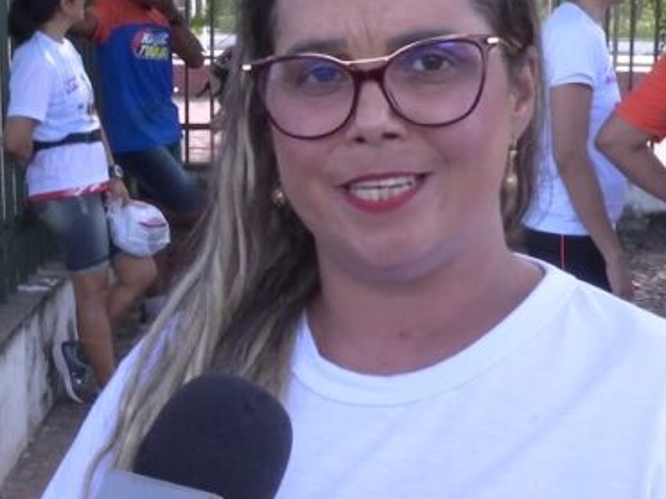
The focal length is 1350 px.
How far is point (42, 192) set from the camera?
5369mm

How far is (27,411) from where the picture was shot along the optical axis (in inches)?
205

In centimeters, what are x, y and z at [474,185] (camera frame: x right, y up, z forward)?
(16, 7, 153)

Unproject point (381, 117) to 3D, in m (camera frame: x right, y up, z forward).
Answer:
(0.05, 0.14, 1.46)

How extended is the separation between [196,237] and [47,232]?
14.4 feet

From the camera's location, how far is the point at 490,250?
1.60 m

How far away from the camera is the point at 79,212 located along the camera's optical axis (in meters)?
5.43

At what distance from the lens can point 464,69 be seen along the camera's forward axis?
148 cm

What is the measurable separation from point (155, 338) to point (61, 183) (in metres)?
3.74

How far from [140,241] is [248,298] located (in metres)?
3.99

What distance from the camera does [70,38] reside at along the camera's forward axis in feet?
21.8

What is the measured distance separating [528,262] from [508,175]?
0.28 meters

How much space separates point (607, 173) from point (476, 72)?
2.87 m

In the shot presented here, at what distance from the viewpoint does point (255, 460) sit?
1.25 m

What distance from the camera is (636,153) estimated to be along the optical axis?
3.79 metres

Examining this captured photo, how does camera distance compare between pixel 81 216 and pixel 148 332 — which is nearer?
pixel 148 332

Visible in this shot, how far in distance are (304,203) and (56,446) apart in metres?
3.95

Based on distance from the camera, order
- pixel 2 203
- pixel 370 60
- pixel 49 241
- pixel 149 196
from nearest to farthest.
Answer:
pixel 370 60 < pixel 2 203 < pixel 49 241 < pixel 149 196

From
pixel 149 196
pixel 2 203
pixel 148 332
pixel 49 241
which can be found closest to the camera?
pixel 148 332

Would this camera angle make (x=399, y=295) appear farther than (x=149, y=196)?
No

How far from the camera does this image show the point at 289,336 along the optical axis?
165cm

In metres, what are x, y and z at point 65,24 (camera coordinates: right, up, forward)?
(-1.05, 0.89, 5.34)

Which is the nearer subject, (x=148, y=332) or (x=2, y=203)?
(x=148, y=332)
